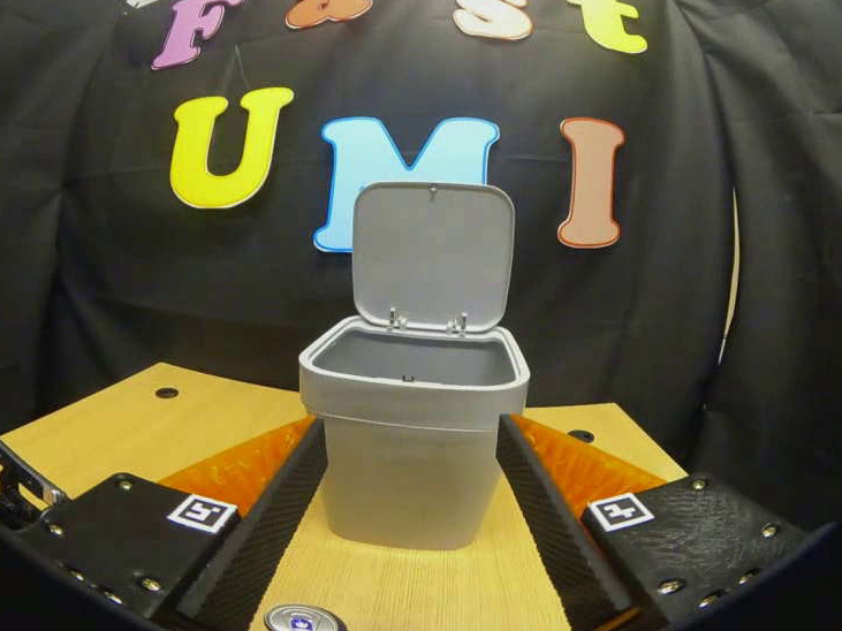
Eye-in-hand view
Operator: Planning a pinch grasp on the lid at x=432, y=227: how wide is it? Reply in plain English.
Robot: Close to 19.4 cm.
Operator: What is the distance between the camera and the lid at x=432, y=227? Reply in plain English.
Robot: It's roughly 42.8 cm from the lens.
